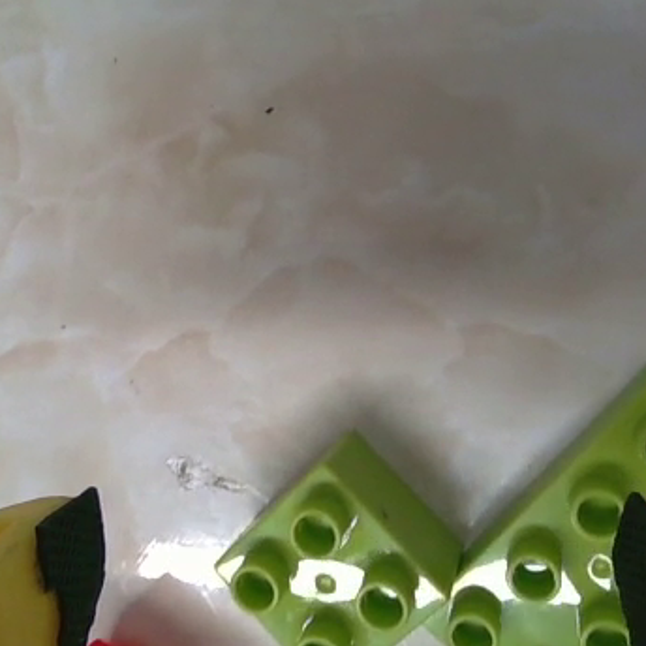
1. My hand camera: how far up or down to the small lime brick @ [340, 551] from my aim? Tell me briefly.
Just 30 mm down.
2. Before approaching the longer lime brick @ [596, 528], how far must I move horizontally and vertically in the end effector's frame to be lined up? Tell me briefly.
Move 40 mm right and 22 mm down.
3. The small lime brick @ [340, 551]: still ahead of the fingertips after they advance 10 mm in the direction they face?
Yes
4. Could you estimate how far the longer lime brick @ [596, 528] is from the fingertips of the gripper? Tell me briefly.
roughly 51 mm
